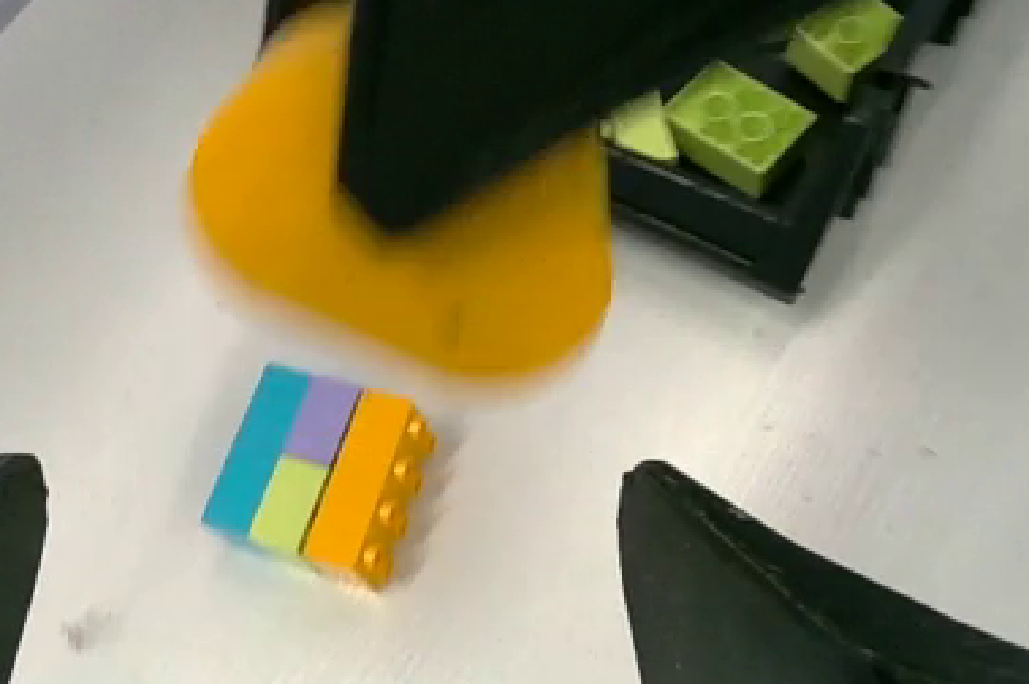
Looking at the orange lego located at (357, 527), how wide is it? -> 0.029 m
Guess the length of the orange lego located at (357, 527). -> 0.061 m
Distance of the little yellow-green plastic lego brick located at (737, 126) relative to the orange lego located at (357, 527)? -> 0.204 m
